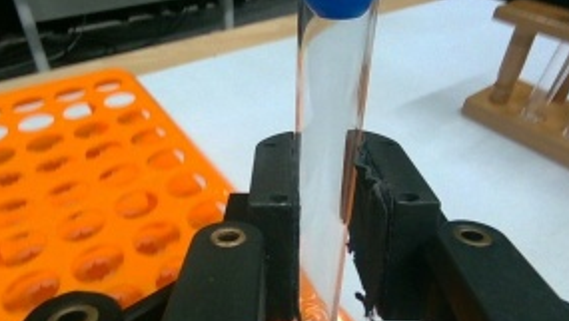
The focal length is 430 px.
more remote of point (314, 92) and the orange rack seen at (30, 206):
The orange rack seen at (30, 206).
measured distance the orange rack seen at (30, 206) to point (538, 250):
250 mm.
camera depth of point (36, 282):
153 mm.
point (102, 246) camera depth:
166 mm.
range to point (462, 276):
62 mm.
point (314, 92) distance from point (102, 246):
127 mm.
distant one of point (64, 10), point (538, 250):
Point (64, 10).
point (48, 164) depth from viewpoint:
205 mm.
